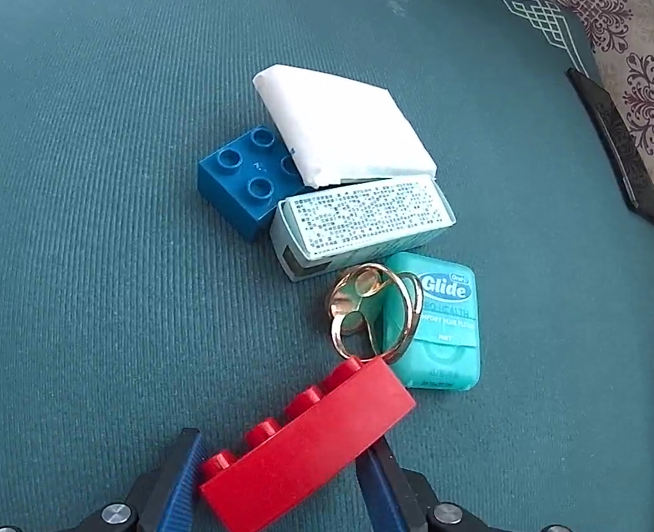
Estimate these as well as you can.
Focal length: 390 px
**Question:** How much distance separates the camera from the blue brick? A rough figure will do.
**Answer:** 13 cm.

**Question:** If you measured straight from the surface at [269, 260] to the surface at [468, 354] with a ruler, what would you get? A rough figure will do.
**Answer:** 8 cm.

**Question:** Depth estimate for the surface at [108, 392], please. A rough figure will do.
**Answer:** 11 cm.

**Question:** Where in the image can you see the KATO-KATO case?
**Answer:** Not visible.

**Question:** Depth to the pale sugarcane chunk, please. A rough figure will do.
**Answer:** Not in the image.

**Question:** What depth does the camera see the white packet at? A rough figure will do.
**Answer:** 14 cm.

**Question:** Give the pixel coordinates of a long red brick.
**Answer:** [307, 451]

